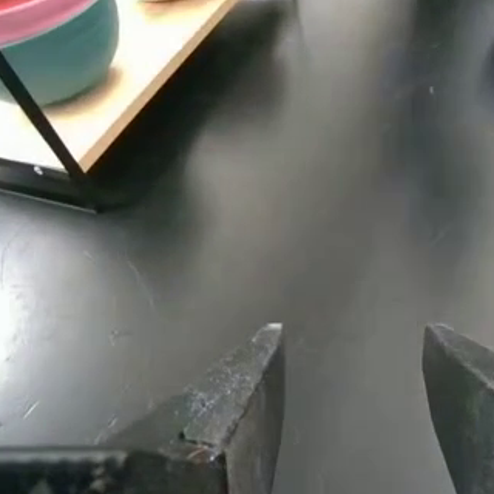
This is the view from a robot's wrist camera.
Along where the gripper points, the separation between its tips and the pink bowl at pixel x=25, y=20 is 0.272 m.
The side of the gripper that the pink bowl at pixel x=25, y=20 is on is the left.
